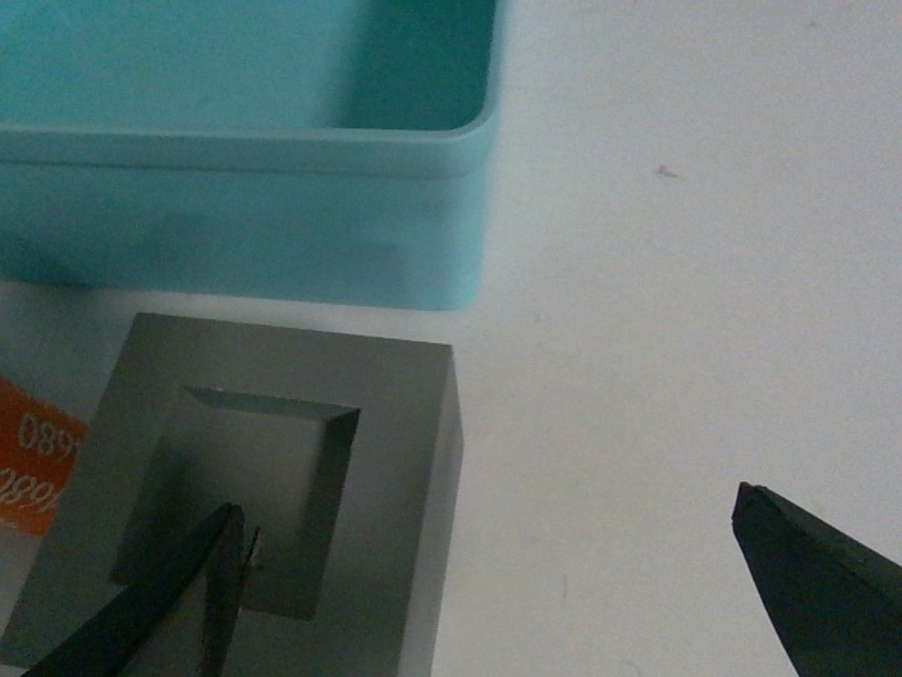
Q: Please tell me the depth of the box at <273, 148> as seen from the camera. Tell me briefly.
A: Looks like 0.164 metres.
Q: In the wrist camera image, does the gripper need to move up or down to point straight at the box at <273, 148>? Answer in a sentence.
A: That's a move up.
Q: How far ahead, along the approach direction, is the orange cylinder at <3, 449> from the gripper fingers? Tell me briefly.
A: About 0.077 metres.
Q: Compared with the jaws, is the orange cylinder at <3, 449> on the left or the right? Tell me briefly.
A: Left, that's it.
Q: Quick one: lateral offset from the jaws to the box at <273, 148>? Answer in a sentence.
A: That's 0.047 metres left.
